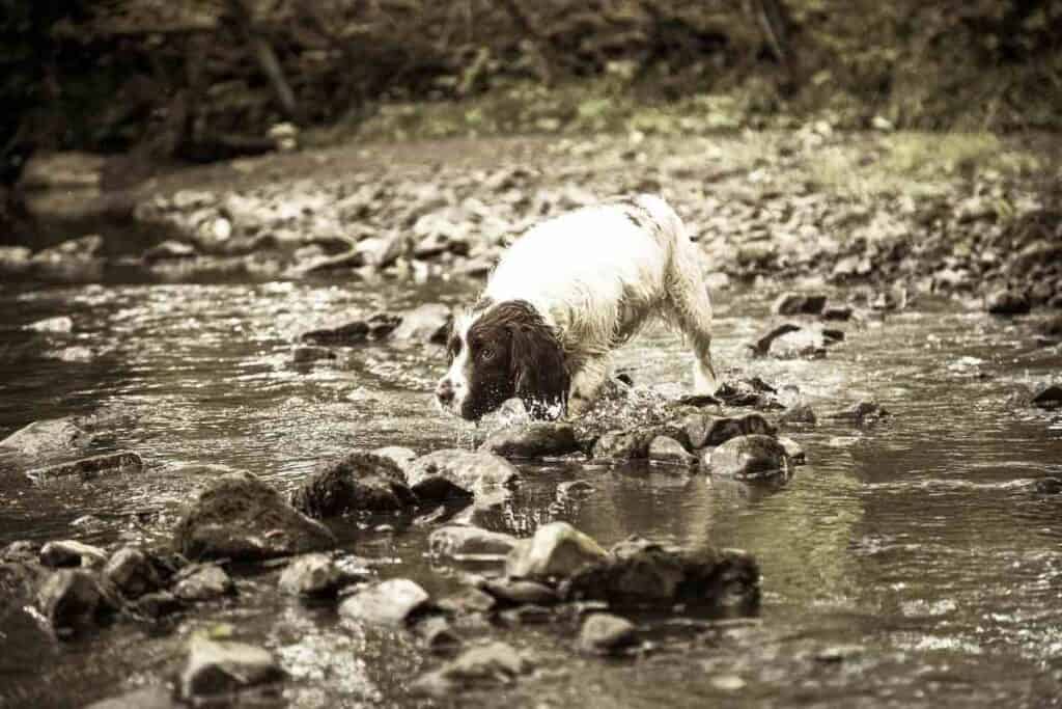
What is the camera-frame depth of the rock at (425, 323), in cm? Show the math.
Opposite edges: (394, 328), (450, 328)
True size parallel to the image plane ≈ 35.5 cm
Apparent size = 450 - 394 = 56 px
Focal length ≈ 1450 px
Distance from the camera = focal length * true size / apparent size = 1450 * 35.5 / 56 = 919.2 cm
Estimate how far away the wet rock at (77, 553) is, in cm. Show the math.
Opposite edges: (38, 554), (107, 552)
True size parallel to the image plane ≈ 21.0 cm
Apparent size = sqrt((107 - 38)^2 + (554 - 552)^2) = 69 px
Distance from the camera = focal length * true size / apparent size = 1450 * 21.0 / 69 = 441.3 cm
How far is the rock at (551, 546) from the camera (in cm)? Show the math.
Opposite edges: (507, 556), (609, 556)
True size parallel to the image plane ≈ 29.0 cm
Apparent size = 609 - 507 = 102 px
Distance from the camera = focal length * true size / apparent size = 1450 * 29.0 / 102 = 412.3 cm
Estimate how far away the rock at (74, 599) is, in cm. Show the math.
Opposite edges: (35, 600), (112, 601)
True size parallel to the image plane ≈ 20.9 cm
Apparent size = sqrt((112 - 35)^2 + (601 - 600)^2) = 77 px
Distance from the camera = focal length * true size / apparent size = 1450 * 20.9 / 77 = 393.6 cm
